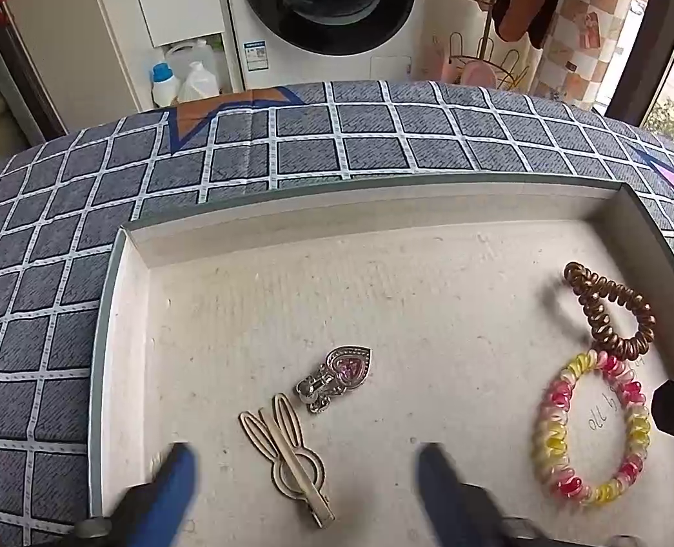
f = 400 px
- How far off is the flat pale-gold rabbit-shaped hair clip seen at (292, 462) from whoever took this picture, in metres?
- The flat pale-gold rabbit-shaped hair clip seen at (292, 462) sits about 0.137 m away.
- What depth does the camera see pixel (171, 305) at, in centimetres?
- Roughly 18.2 cm.
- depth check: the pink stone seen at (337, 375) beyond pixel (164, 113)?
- Nope
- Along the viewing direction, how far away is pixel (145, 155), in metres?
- 0.257 m or so.
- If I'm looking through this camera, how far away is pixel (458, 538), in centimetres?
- Looks like 7.2 cm.
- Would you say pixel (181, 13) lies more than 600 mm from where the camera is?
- Yep
